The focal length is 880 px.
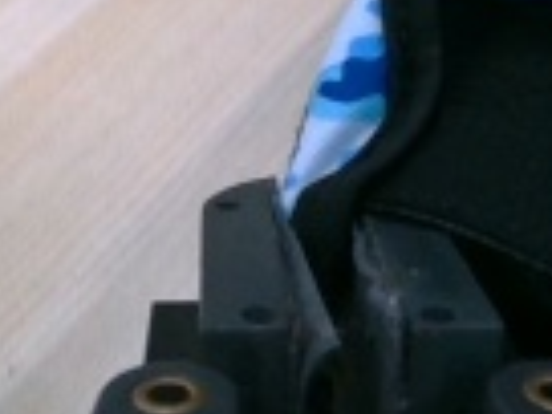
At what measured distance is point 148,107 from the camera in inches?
7.20

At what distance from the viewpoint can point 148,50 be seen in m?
0.191

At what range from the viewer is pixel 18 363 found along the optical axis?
0.500ft

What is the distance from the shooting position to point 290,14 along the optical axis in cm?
19.6

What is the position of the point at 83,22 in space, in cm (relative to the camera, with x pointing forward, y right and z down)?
(19.6, -4.4, -4.2)

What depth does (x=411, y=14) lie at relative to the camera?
98 millimetres

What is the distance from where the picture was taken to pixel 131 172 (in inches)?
6.85

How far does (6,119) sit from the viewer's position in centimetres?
18.2

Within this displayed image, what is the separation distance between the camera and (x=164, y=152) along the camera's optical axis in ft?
0.578

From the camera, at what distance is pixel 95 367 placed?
15.2 cm
